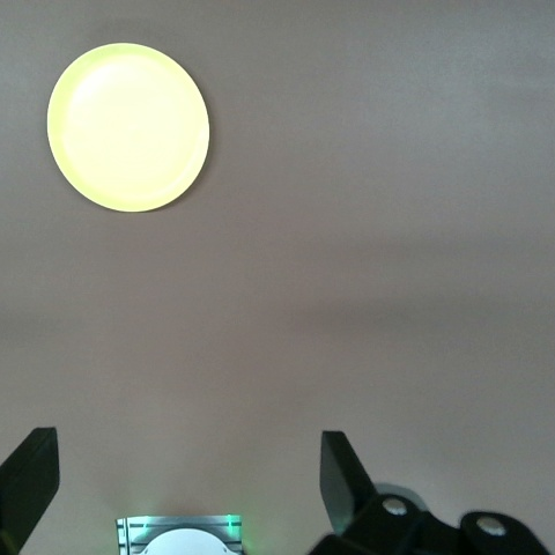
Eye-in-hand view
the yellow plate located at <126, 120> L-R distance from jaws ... left: 9.9 cm
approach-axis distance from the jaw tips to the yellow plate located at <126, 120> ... 38.4 cm
